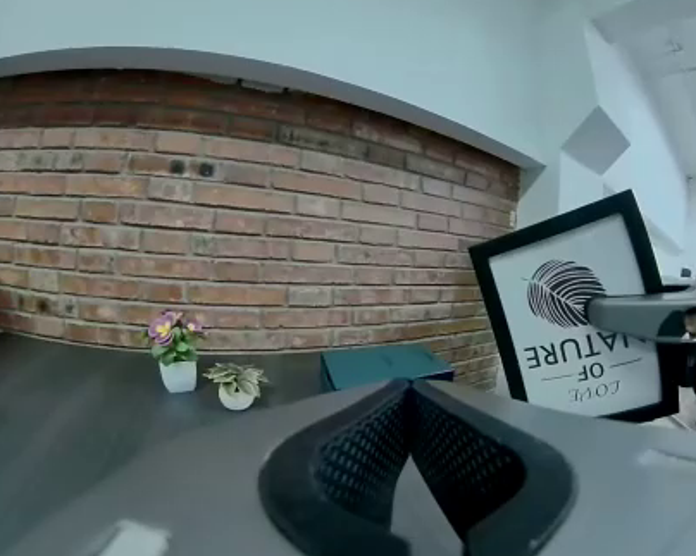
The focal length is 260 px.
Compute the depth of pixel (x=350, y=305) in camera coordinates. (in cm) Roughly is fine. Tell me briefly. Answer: The depth is 73 cm.
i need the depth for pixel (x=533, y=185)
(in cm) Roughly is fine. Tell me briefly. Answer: It's about 78 cm away.
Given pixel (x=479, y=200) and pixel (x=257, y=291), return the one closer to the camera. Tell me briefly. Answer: Pixel (x=257, y=291) is closer.
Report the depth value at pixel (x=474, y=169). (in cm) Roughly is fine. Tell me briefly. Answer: Around 78 cm.
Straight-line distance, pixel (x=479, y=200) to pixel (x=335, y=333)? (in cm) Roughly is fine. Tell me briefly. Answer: 65 cm
